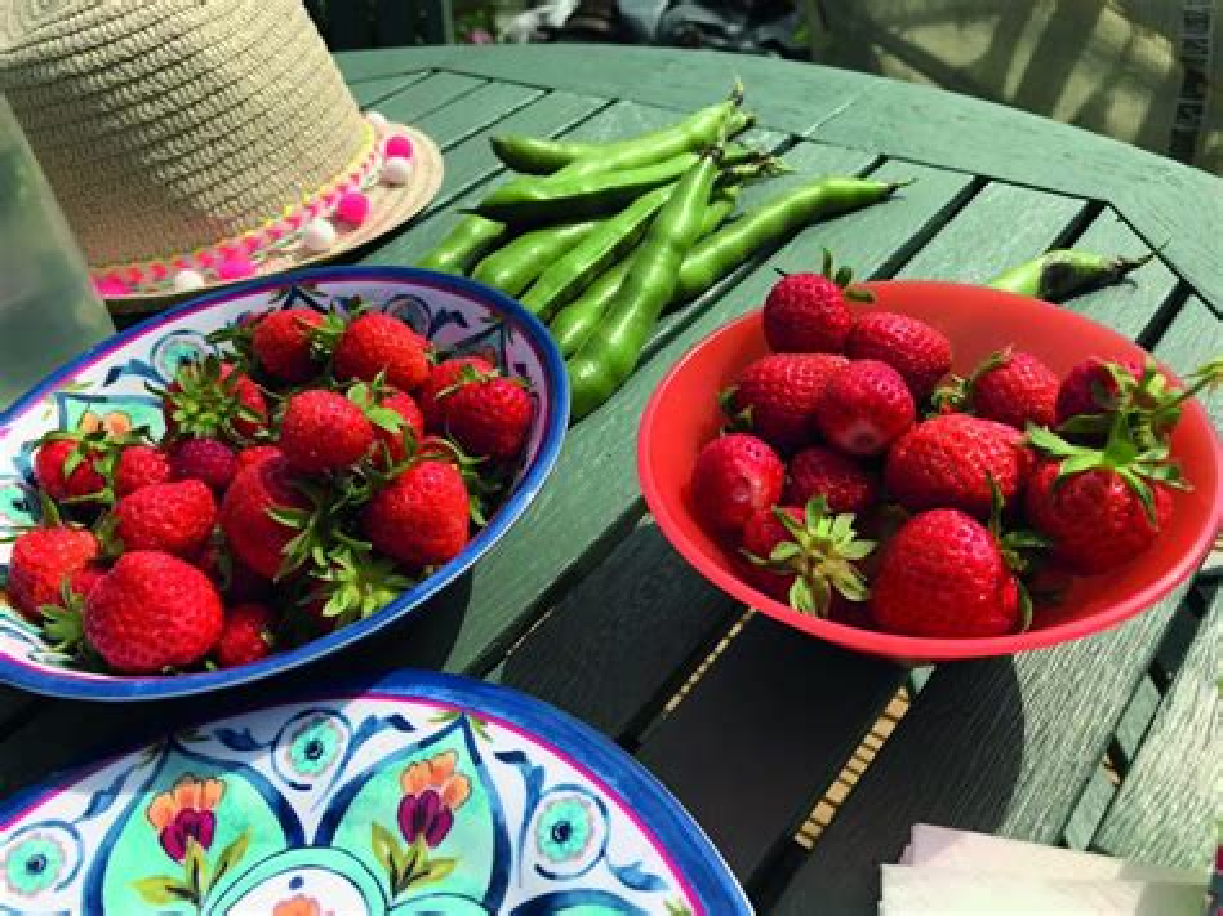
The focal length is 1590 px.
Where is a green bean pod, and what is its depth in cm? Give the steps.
Pixel: (643, 290)
Edges: (576, 416), (718, 148)
Size in pixels = √((718 - 576)² + (416 - 148)²) = 303 px
Physical size ≈ 11.2 cm
Distance from the camera = focal length × physical size / size in pixels = 1590 × 11.2 / 303 = 58.8 cm
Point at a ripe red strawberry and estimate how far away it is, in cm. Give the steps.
Pixel: (945, 579)
Edges: (881, 566), (1017, 597)
Size in pixels = √((1017 - 881)² + (597 - 566)²) = 139 px
Physical size ≈ 3.5 cm
Distance from the camera = focal length × physical size / size in pixels = 1590 × 3.5 / 139 = 40.0 cm
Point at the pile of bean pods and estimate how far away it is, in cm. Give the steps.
Pixel: (630, 233)
Edges: (419, 264), (888, 181)
Size in pixels = √((888 - 419)² + (264 - 181)²) = 476 px
Physical size ≈ 18.9 cm
Distance from the camera = focal length × physical size / size in pixels = 1590 × 18.9 / 476 = 63.1 cm
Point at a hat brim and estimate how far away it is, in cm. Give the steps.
Pixel: (347, 236)
Edges: (112, 313), (445, 171)
Size in pixels = √((445 - 112)² + (313 - 171)²) = 362 px
Physical size ≈ 15.3 cm
Distance from the camera = focal length × physical size / size in pixels = 1590 × 15.3 / 362 = 67.2 cm
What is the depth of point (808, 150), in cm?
70.8
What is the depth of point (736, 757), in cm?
43.2
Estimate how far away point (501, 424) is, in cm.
46.7
